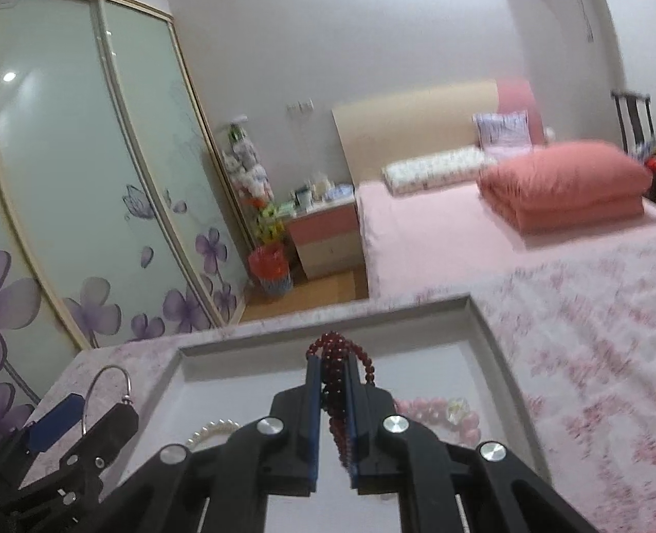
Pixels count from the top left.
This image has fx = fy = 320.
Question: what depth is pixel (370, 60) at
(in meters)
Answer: It's roughly 1.813 meters from the lens.

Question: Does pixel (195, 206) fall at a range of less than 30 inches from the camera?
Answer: nope

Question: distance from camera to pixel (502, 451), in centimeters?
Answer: That's 6.1 centimeters.

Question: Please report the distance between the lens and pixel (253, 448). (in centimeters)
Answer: Close to 6.6 centimeters.

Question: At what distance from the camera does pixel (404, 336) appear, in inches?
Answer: Maybe 11.3 inches.

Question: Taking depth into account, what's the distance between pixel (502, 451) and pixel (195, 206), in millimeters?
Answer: Close to 1958 millimeters.

